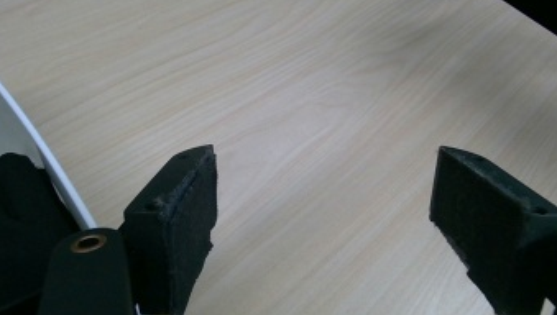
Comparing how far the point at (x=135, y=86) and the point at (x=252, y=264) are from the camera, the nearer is the point at (x=252, y=264).
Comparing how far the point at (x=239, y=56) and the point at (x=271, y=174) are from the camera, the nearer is the point at (x=271, y=174).
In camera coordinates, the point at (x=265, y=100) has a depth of 0.316 m.
